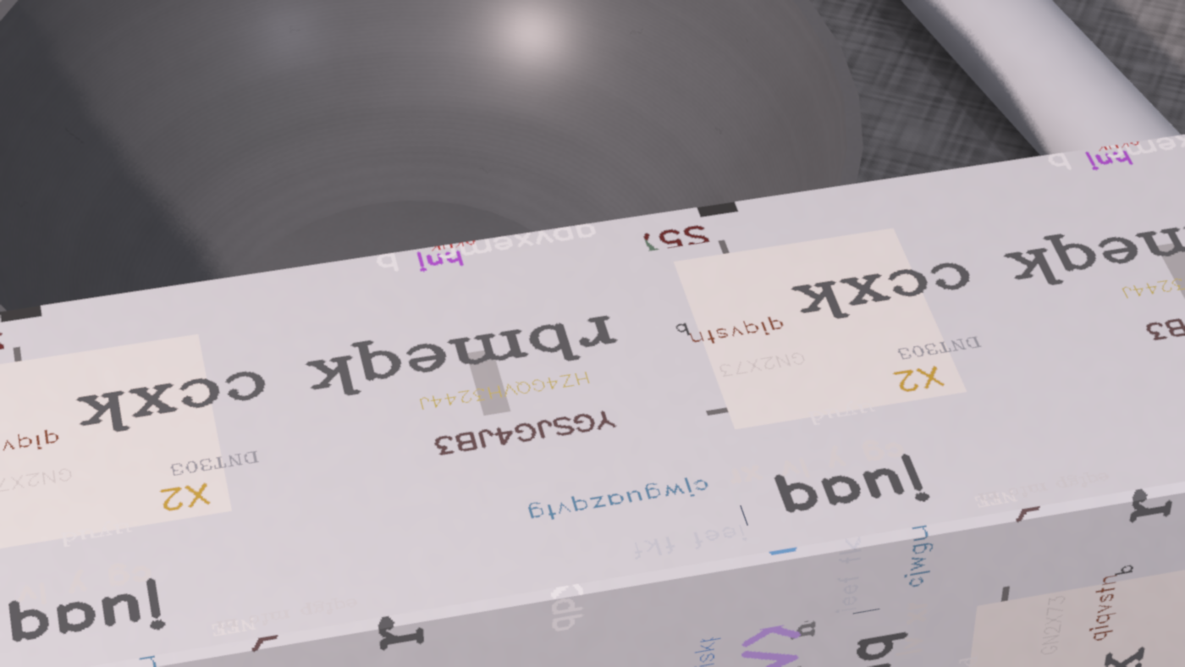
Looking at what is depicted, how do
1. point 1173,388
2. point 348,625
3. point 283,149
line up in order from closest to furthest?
point 348,625 → point 1173,388 → point 283,149

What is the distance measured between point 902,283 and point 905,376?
1.5cm

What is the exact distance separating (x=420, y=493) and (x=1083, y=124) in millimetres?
352

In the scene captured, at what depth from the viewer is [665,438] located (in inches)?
12.53

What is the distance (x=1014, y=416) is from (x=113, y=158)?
0.345 meters

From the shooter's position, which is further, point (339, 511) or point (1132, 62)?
point (1132, 62)

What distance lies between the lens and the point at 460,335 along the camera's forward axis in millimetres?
330

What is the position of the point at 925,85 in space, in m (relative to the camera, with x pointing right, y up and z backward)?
(0.075, 0.056, -0.683)

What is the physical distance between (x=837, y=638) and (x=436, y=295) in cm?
5.9

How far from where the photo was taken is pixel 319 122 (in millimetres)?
654

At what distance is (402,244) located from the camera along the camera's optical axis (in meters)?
0.638

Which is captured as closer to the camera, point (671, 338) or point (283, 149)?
point (671, 338)

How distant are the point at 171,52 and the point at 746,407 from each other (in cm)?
34.5

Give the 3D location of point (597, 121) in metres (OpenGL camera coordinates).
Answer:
(0.001, 0.045, -0.648)

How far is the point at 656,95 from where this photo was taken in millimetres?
642

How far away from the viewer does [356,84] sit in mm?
657

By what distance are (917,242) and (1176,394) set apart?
35 millimetres

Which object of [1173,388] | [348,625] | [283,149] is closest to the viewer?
[348,625]

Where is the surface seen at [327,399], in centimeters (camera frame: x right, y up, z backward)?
(-2.8, -0.7, -32.3)

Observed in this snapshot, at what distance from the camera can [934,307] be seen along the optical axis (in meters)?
0.333

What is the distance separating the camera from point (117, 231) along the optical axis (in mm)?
624

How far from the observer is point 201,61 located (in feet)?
2.120

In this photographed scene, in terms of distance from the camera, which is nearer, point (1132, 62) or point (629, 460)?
point (629, 460)
